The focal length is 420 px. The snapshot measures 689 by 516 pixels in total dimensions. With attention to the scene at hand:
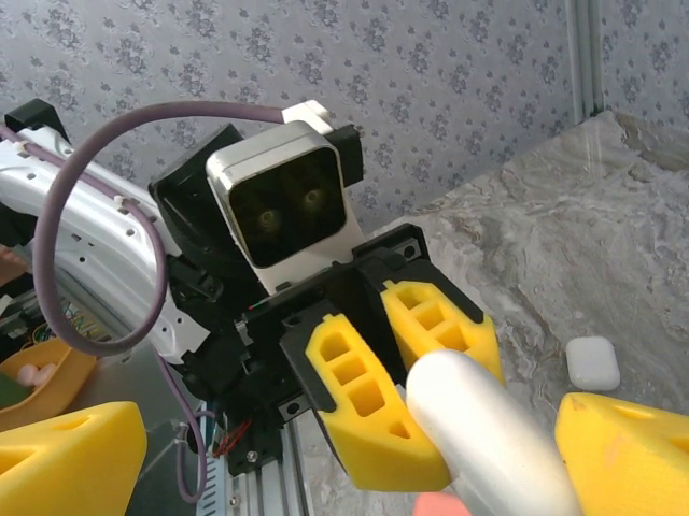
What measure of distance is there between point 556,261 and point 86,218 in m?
0.532

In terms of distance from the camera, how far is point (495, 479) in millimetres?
98

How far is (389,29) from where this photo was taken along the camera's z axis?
0.672 metres

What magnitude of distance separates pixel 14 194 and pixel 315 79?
19.06 inches

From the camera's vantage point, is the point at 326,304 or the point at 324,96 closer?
the point at 326,304

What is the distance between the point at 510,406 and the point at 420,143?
2.402 feet

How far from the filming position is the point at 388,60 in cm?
69.6

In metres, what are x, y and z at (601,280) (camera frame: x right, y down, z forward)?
(0.309, 0.027, 0.507)

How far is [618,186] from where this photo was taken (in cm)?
61.3

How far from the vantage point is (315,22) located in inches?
25.21

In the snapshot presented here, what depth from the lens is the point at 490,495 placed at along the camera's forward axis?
0.099m

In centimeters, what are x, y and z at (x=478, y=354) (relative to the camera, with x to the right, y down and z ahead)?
(4.1, 3.0, 13.1)

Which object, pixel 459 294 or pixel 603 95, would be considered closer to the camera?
pixel 459 294

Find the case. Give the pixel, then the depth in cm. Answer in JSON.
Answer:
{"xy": [484, 435], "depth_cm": 10.2}

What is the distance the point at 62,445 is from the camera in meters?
0.071

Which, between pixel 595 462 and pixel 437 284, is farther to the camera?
pixel 437 284

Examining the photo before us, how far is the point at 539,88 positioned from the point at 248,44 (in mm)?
538

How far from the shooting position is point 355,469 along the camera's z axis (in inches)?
4.96
